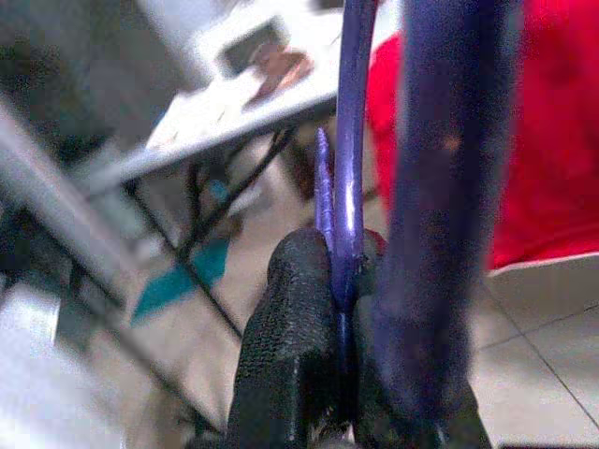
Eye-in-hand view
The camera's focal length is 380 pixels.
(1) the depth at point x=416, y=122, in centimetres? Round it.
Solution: 5 cm.
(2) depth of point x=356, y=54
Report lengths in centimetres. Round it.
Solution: 8 cm.
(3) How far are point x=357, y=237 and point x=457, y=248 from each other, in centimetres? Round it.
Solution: 2 cm.
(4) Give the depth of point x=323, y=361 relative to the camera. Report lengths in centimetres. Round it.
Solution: 6 cm.
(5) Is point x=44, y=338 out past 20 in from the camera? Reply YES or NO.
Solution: YES.
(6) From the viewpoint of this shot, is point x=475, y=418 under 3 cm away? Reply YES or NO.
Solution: NO.
